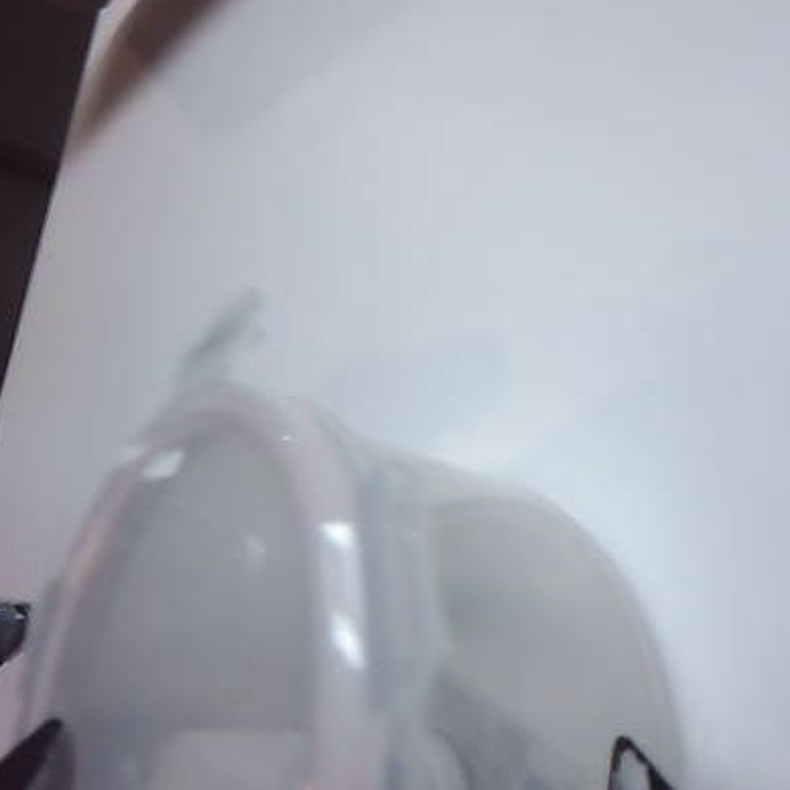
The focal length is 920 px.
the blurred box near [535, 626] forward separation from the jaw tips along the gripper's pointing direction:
9.5cm
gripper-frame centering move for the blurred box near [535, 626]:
right: 3.3cm / down: 8.4cm
